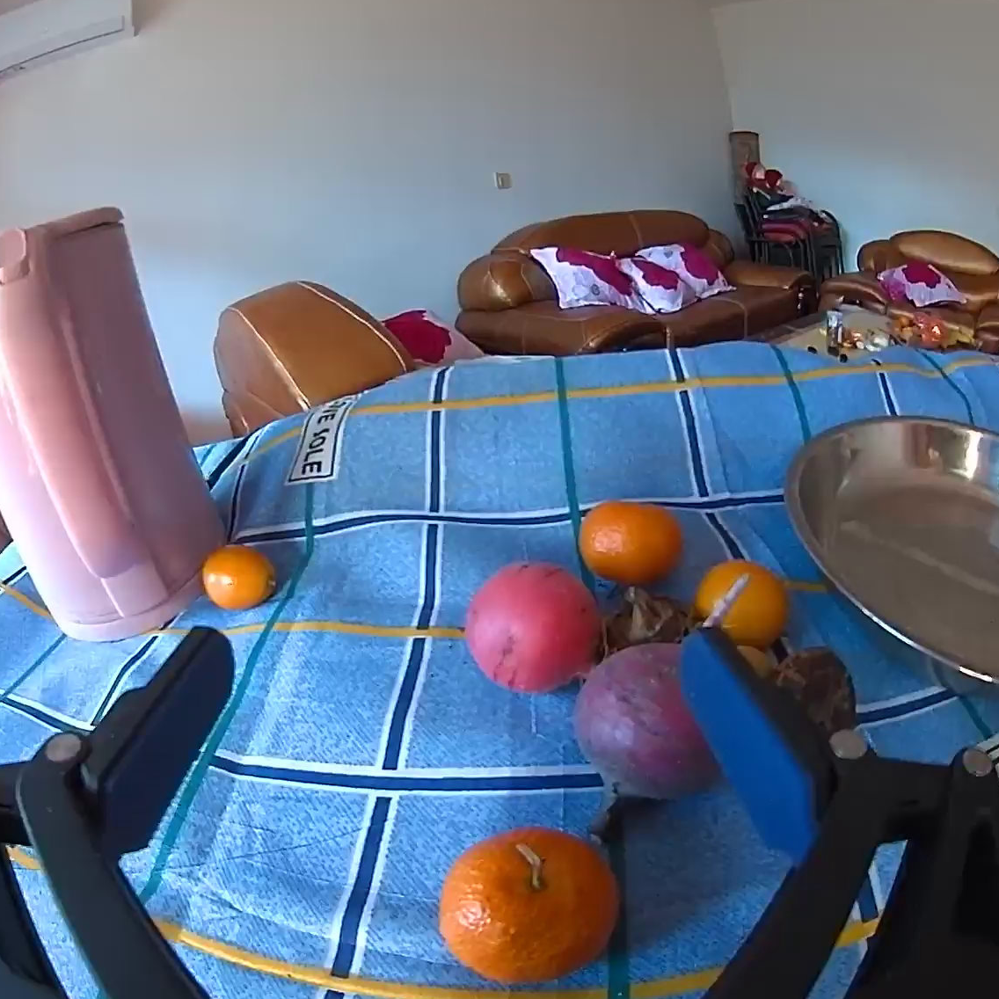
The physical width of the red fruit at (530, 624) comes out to 2.0 in.
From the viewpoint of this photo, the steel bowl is 9.3 in away.
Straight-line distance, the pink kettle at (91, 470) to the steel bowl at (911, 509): 16.7 in.
